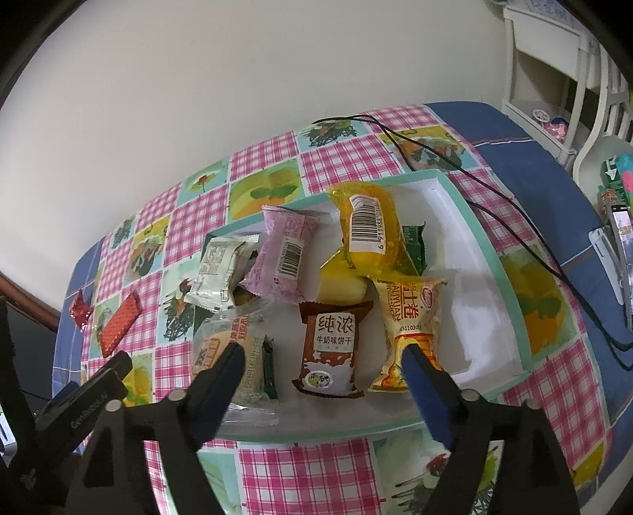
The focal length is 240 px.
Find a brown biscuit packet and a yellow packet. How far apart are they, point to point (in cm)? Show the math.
Brown biscuit packet: pixel (330, 346), depth ~ 18.2 cm
Yellow packet: pixel (374, 247), depth ~ 15.8 cm
Gap in the image plane ~ 7.7 cm
Depth gap = 18.2 - 15.8 = 2.4 cm
Distance = sqrt(gap in the image plane**2 + depth gap**2) = sqrt(7.7**2 + 2.4**2) = 8.1 cm
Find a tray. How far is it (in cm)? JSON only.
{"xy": [484, 347], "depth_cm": 16.8}
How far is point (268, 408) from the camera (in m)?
0.151
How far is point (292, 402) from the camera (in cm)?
19.2
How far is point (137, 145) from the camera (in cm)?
33.5
